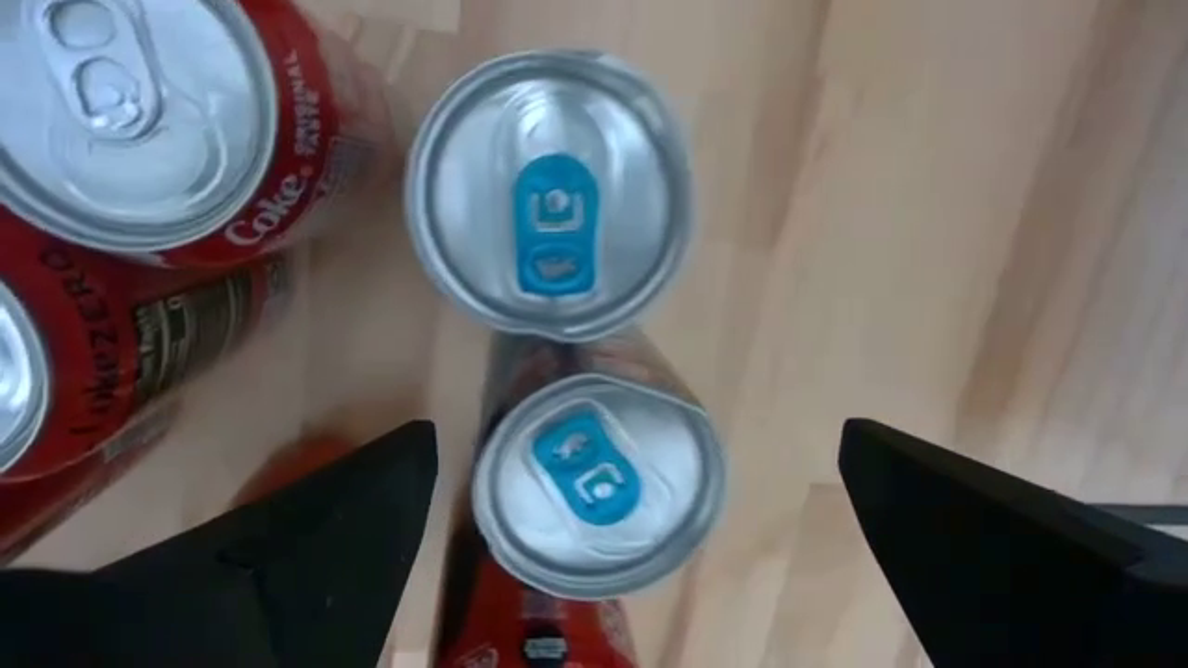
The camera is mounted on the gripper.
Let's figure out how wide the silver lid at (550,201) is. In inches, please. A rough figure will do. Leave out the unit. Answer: 2
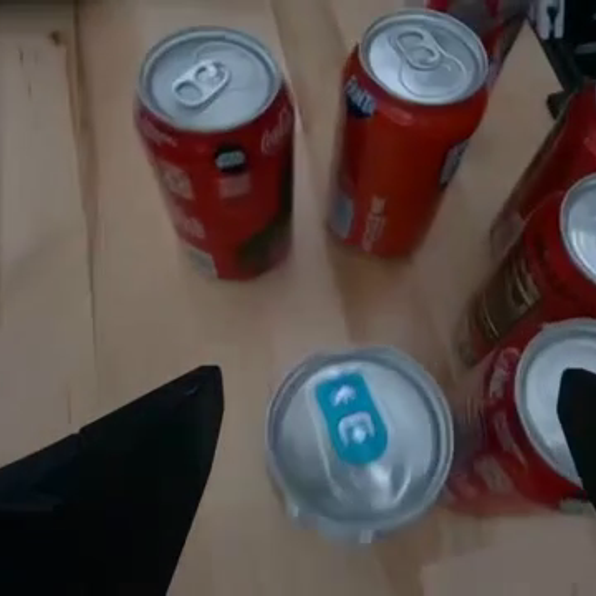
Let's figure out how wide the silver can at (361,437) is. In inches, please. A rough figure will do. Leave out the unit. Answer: 2
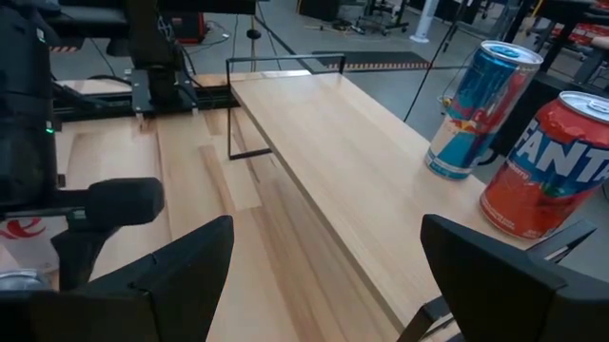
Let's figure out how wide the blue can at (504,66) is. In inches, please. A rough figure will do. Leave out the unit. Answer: 2
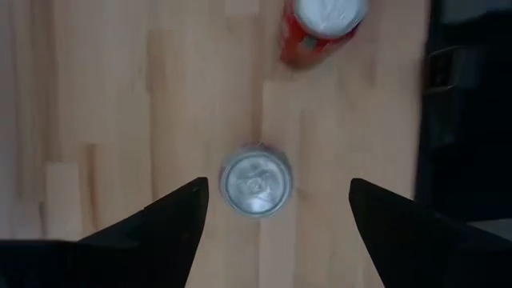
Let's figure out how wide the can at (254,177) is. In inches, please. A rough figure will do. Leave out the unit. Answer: 2
